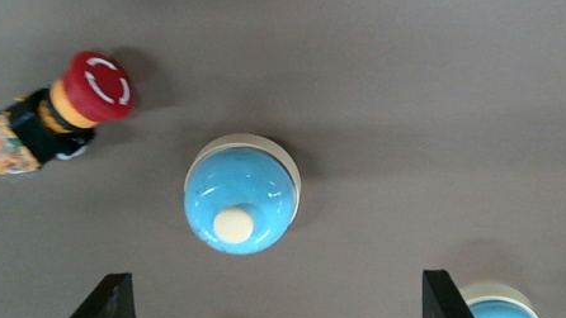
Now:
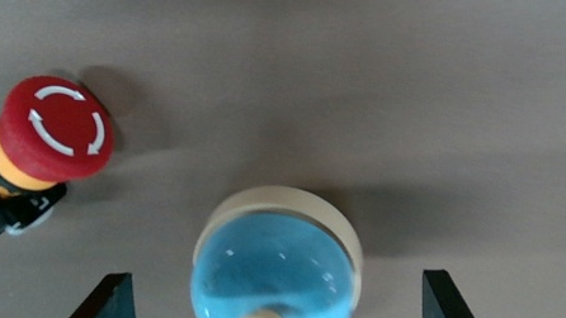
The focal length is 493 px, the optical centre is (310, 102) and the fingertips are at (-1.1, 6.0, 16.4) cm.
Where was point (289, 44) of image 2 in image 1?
[258, 36]
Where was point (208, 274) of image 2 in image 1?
[198, 186]
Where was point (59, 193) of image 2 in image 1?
[90, 136]
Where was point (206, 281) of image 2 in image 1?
[196, 190]
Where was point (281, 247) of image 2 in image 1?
[248, 169]
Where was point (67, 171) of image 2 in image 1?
[109, 114]
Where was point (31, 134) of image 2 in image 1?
[87, 87]
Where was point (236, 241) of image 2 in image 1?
[217, 165]
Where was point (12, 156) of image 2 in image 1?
[73, 101]
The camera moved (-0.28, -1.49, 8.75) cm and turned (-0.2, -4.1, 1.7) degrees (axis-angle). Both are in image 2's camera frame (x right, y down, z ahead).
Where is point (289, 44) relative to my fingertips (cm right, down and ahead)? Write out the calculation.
In image 1: (258, 36)
Lens distortion: small
Corrected for the turn = (258, 36) rotated by (0.2, 4.1, -1.7) degrees = (291, 36)
Parallax in y = 36 - 44 = -8 px, too small to triangulate
Estimated depth ≈ 16.5 cm
Right of the camera = (x - centre x) × depth / focal length = (289 - 310) × 16.5 / 493 = -0.7 cm
Down from the camera = (y - centre y) × depth / focal length = (44 - 102) × 16.5 / 493 = -1.9 cm
Offset = (right, down, depth) - fingertips = (-0.7, -1.9, 16.5) - (-1.1, 6.0, 16.4) = (0.4, -7.9, 0.1) cm
Between the fingers? no
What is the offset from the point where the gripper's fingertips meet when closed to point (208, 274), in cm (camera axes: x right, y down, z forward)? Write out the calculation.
In image 1: (198, 186)
Lens distortion: small
Corrected for the turn = (198, 186) rotated by (0.2, 4.1, -1.7) degrees = (237, 186)
Parallax in y = 186 - 274 = -88 px
Pixels from centre = 186 - 102 = 84 px
Depth = (focal length × move down - pixels from centre × move ahead) / parallax = (493 × (-1.49) - 84 × 8.75) / (-88) = (-734.57 - 735) / (-88) = -1469.57 / (-88) = 16.7 cm
Right of the camera = (x - centre x) × depth / focal length = (208 - 310) × 16.7 / 493 = -3.5 cm
Down from the camera = (y - centre y) × depth / focal length = (274 - 102) × 16.7 / 493 = 5.8 cm
Offset = (right, down, depth) - fingertips = (-3.5, 5.8, 16.7) - (-1.1, 6.0, 16.4) = (-2.4, -0.2, 0.3) cm
Between the fingers? maybe
